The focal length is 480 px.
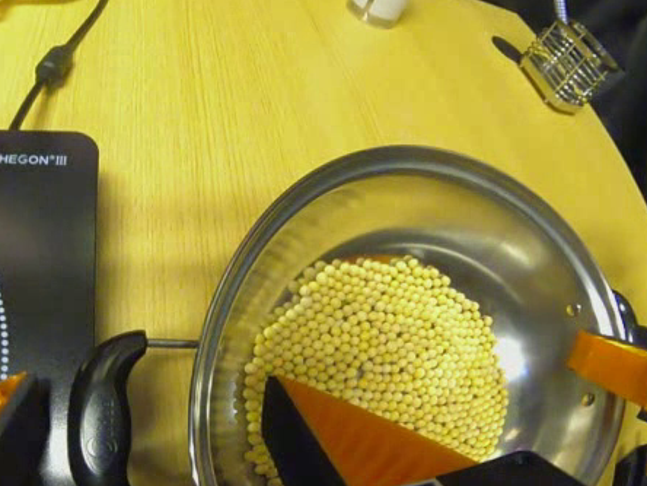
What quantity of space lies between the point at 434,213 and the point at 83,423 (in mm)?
212

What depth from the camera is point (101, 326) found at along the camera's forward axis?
19.8cm

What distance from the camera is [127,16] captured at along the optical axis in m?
0.31

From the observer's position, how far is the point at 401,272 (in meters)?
0.27

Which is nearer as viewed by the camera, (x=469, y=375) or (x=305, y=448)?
(x=305, y=448)

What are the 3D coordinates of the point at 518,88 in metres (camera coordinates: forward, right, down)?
(0.501, 0.248, -0.190)

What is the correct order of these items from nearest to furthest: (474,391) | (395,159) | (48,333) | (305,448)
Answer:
(305,448), (48,333), (395,159), (474,391)

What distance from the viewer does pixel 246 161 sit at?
0.28 m

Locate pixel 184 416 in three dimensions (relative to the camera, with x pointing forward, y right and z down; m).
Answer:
(0.200, -0.058, 0.094)

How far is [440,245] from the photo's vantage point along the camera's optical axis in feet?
0.92

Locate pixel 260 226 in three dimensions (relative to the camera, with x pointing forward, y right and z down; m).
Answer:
(0.175, -0.024, -0.007)

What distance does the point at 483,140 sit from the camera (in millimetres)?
406

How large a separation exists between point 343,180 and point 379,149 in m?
0.03

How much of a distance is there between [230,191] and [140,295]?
0.296 feet

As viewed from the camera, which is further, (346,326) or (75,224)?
(346,326)

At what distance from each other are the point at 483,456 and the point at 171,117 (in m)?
0.31

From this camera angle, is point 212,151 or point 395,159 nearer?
point 395,159

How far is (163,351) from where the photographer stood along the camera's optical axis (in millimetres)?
210

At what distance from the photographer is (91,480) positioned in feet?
0.36

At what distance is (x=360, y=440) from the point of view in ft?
0.40

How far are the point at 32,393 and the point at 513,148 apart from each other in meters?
0.44

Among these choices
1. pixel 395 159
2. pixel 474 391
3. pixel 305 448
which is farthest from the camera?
pixel 474 391

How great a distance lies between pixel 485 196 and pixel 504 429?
161 millimetres
